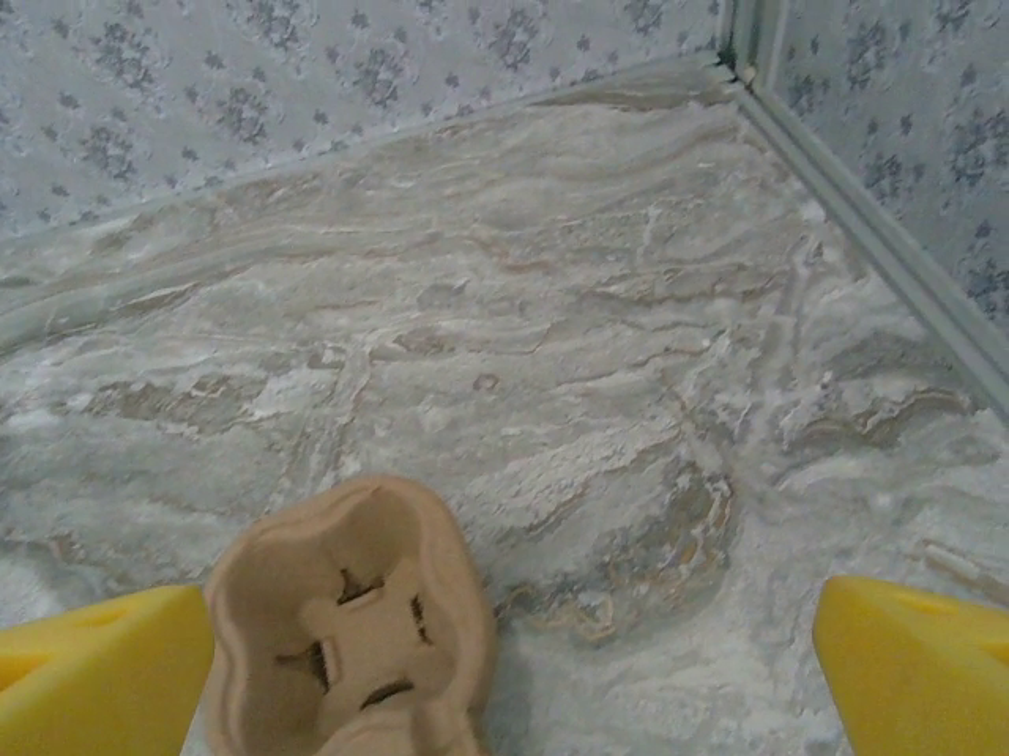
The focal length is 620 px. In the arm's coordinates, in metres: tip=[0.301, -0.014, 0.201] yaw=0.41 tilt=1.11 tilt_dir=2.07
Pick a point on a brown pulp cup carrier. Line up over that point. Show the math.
Brown pulp cup carrier: pixel (350, 632)
Spot straight below the gripper: (595, 754)
Gap right in the picture: about -0.097 m
Gap up in the picture: about 0.045 m
Picture right, in the arm's axes = (cos(yaw), sin(yaw)) = (cos(0.41), sin(0.41)) = (0.917, 0.399)
Picture up, in the arm's axes = (-sin(yaw), cos(yaw)) = (-0.399, 0.917)
Move = gap right * picture right + gap up * picture up = -0.097 * (0.917, 0.399) + 0.045 * (-0.399, 0.917) = (-0.107, 0.003) m
Goal = tip + move = (0.301, -0.014) + (-0.107, 0.003) = (0.194, -0.011) m
Distance to move = sqrt((-0.107)^2 + 0.003^2) = 0.107 m
Lined up to begin with (within 0.02 m)? 0.107 >= 0.02, so no
